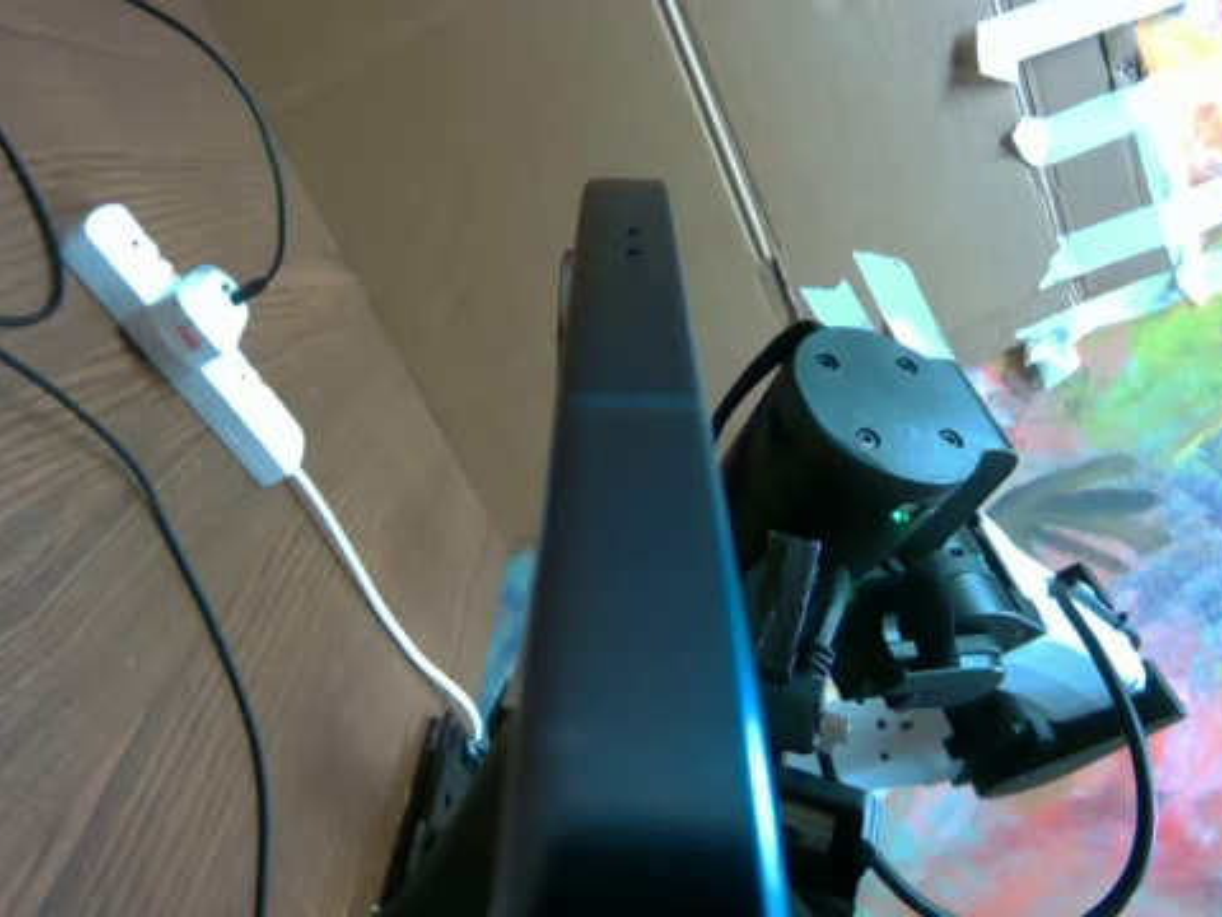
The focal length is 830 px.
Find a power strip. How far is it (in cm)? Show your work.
Pixel: (179, 314)
Endpoints: (94, 209), (304, 449)
Span in the image = sqrt((304 - 94)^2 + (449 - 209)^2) = 319 px
Physical span: about 20.3 cm
Distance from the camera = focal length * physical span / span in the image = 830 * 20.3 / 319 = 52.8 cm
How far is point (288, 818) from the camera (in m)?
0.469
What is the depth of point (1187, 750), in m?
1.168
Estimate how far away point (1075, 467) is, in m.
1.037
